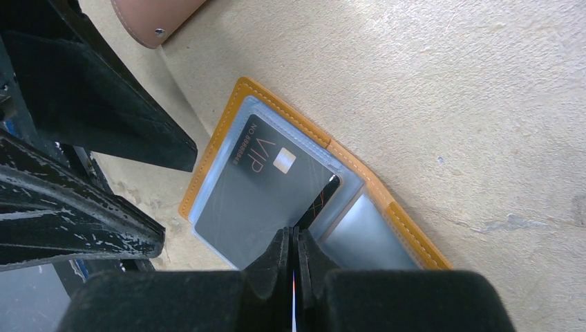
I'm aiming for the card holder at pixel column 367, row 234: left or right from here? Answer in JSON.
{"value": "right"}
